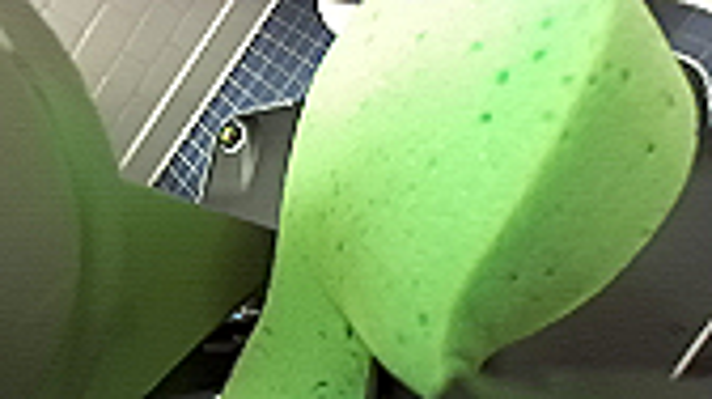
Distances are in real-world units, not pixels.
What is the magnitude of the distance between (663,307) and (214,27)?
3.529ft

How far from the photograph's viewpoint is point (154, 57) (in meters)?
0.951

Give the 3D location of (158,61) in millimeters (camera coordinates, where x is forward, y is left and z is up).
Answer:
(961, 488, 368)

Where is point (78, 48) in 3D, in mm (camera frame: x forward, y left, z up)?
(842, 613, 353)

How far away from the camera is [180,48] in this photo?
97.9cm

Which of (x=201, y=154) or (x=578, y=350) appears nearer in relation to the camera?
(x=578, y=350)

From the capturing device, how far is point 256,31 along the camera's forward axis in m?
1.028

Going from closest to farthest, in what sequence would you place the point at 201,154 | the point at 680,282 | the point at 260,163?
the point at 680,282 → the point at 260,163 → the point at 201,154

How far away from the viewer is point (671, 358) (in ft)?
1.022

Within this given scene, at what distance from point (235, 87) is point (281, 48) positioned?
0.563 feet

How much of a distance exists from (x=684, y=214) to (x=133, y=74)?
1096 millimetres

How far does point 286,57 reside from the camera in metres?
0.970

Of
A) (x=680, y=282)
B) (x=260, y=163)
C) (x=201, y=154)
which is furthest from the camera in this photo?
(x=201, y=154)

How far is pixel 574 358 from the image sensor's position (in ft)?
1.103

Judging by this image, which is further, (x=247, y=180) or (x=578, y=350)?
(x=247, y=180)

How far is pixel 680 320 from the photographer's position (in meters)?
0.312

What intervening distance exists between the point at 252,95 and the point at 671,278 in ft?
3.073

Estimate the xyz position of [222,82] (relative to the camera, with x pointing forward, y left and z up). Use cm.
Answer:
(104.8, 35.0, 34.1)

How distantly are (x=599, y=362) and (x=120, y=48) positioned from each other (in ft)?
3.600

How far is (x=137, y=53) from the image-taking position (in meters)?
0.924

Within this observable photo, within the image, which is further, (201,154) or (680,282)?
(201,154)

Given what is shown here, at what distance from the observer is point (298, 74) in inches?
36.95

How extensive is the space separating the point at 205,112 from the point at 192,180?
201 mm
